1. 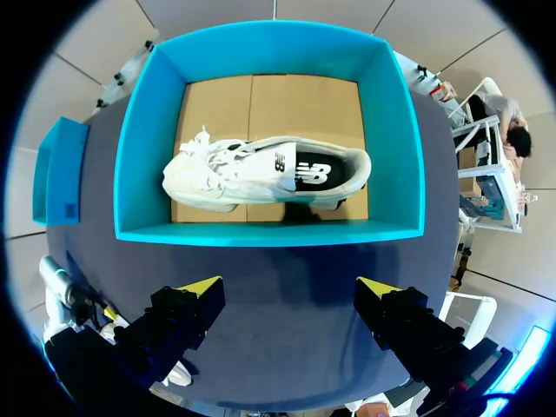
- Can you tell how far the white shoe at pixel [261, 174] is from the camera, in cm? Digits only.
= 18.8
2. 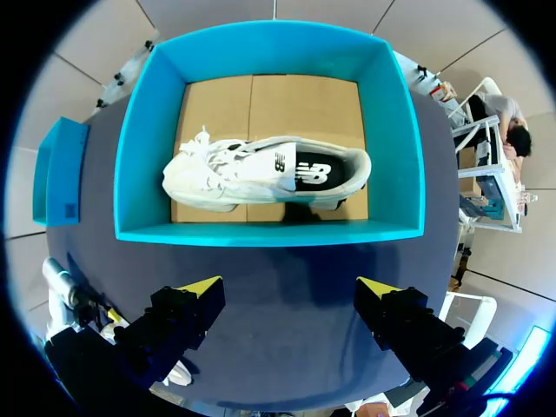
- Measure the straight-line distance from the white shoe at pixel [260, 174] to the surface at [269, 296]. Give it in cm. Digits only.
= 22.3
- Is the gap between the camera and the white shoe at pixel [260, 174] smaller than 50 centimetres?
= Yep.
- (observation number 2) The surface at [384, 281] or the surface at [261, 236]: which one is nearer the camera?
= surface at [261, 236]
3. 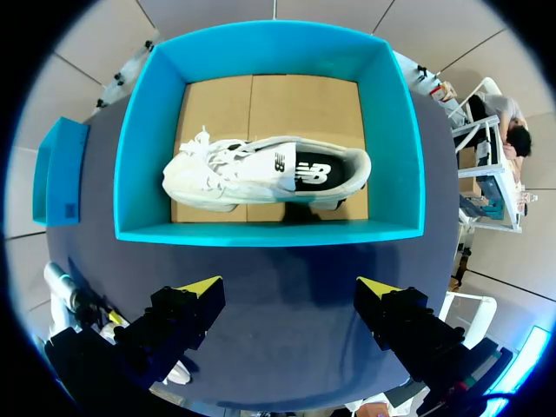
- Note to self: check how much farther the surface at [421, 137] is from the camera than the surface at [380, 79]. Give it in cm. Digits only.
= 10.3
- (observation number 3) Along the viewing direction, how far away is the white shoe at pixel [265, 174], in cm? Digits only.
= 18.8
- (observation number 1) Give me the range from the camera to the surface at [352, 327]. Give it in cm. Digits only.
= 32.1
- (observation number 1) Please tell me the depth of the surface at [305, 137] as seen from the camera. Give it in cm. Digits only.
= 29.3
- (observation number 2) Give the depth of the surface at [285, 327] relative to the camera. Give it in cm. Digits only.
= 31.1
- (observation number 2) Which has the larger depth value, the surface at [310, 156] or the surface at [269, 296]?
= surface at [269, 296]
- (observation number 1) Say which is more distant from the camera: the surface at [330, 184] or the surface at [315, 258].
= surface at [315, 258]
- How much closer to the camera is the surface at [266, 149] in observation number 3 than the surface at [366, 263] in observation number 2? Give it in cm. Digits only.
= 12.0
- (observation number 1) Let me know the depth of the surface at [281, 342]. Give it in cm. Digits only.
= 31.2
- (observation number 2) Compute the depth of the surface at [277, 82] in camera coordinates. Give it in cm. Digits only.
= 28.2
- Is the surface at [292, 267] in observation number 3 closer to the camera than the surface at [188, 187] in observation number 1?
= Nope.
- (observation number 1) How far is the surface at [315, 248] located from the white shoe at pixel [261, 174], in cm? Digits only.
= 17.1
